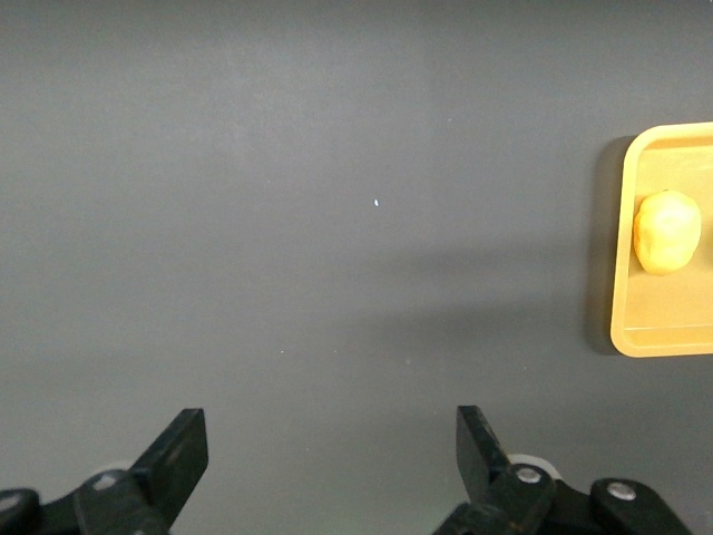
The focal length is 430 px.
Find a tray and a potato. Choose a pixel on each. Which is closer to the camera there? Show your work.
Tray: pixel (624, 333), depth ≈ 50.8 cm
Potato: pixel (667, 232), depth ≈ 45.2 cm
Comparison: 45.2 < 50.8
Closer to the camera: potato
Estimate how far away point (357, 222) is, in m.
0.506
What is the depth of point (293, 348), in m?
0.546
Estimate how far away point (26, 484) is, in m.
0.603
